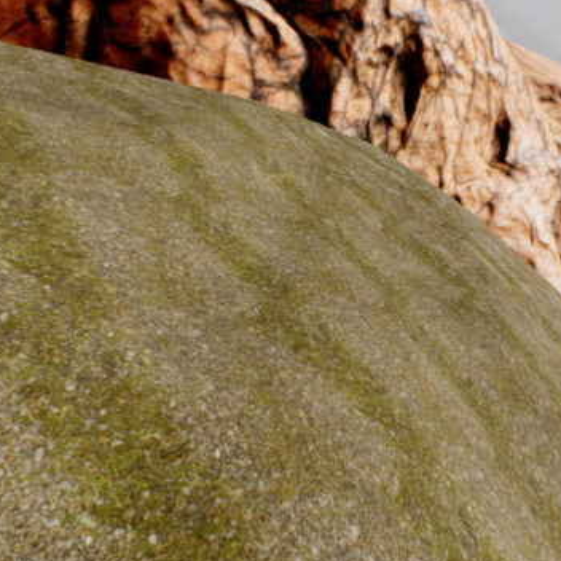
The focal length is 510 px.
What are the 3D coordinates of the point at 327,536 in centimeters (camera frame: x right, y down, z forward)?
(44, 218, 443)

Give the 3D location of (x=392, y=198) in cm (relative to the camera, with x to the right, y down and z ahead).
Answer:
(365, -264, 1583)

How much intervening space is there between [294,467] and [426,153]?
21667 mm

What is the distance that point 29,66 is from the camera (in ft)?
43.4

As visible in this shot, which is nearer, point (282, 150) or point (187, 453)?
point (187, 453)

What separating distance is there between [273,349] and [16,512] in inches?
131

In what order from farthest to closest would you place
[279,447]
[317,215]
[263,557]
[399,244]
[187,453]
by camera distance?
[399,244] > [317,215] > [279,447] > [187,453] > [263,557]

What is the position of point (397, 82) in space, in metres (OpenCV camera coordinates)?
(5.31, -8.90, 21.97)

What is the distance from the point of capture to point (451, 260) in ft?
44.6

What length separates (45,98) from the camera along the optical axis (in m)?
11.2

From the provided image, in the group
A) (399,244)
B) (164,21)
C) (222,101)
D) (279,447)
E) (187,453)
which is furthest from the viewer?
(164,21)

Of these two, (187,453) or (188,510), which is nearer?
(188,510)

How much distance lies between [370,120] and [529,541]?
18404 millimetres

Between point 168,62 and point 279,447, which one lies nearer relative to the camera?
point 279,447

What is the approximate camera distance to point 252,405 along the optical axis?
561 centimetres

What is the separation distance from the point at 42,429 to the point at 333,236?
778 centimetres

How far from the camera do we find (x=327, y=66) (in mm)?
20024

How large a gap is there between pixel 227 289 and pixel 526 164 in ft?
89.7

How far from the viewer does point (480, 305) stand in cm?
1186

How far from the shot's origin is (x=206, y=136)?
12.7m

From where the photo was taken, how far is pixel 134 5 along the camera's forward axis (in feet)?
63.6

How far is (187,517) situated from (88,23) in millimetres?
20157

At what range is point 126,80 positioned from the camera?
14.7m
